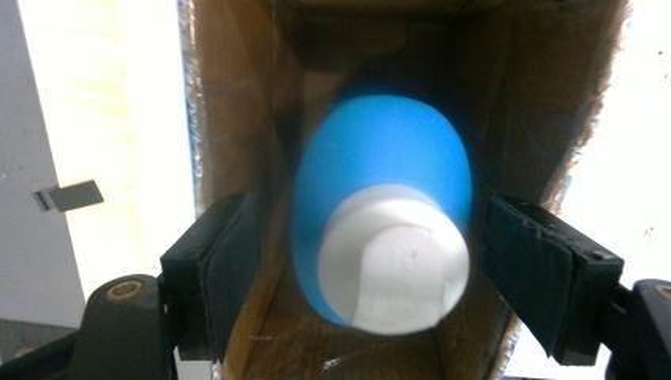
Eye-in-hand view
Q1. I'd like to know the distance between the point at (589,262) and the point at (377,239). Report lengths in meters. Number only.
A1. 0.040

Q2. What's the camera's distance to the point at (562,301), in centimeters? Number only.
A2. 6.9

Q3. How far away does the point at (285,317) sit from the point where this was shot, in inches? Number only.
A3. 6.9

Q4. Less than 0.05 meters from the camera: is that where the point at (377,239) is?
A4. No.

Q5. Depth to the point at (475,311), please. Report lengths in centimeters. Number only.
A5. 13.1

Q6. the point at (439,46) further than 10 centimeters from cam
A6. Yes.

